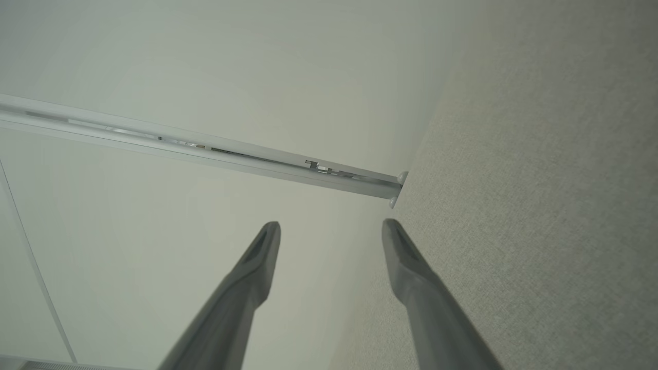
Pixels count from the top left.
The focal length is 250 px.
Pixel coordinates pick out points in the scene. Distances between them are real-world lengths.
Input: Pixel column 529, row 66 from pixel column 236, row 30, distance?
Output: about 52.8 cm
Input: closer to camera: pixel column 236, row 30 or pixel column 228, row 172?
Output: pixel column 236, row 30
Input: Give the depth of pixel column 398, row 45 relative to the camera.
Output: about 54.2 cm
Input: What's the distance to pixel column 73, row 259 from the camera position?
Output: about 73.7 cm
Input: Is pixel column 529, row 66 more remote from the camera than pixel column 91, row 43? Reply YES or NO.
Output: NO
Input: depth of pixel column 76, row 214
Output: about 67.0 cm
